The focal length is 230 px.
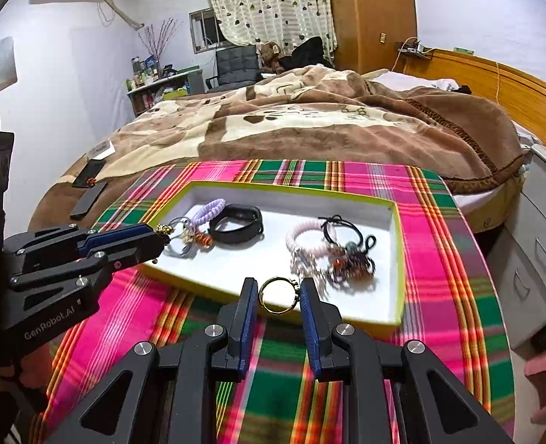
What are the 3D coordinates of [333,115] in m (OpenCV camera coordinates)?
(0.214, -0.381, 0.760)

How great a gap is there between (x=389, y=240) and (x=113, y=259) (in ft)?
0.848

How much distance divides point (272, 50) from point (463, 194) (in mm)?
2260

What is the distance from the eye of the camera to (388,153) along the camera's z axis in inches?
19.77

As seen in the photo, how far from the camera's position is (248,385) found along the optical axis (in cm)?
14.7

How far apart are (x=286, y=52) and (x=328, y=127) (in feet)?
6.730

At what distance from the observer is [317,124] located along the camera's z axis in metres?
0.687

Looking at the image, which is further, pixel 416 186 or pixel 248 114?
pixel 248 114

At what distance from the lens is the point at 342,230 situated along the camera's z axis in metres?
0.262

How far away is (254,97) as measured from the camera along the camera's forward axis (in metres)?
1.085

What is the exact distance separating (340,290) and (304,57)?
2.454m

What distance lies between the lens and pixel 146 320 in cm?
19.6

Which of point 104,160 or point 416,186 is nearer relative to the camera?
point 416,186

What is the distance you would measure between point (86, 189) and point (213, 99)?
0.895 metres

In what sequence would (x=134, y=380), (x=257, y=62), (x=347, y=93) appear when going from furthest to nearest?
(x=257, y=62), (x=347, y=93), (x=134, y=380)

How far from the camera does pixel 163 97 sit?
1.902m

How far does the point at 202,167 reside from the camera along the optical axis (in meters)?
0.431

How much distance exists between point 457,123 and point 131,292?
94.8 cm

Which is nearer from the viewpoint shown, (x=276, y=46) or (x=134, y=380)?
(x=134, y=380)

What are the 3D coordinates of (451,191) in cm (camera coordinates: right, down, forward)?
(44.7, -7.9, 46.2)

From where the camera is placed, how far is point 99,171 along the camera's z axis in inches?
25.71

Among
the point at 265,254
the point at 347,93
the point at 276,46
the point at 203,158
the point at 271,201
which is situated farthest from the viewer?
the point at 276,46

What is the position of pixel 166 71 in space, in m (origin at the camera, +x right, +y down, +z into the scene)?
(-1.146, -1.619, 1.956)
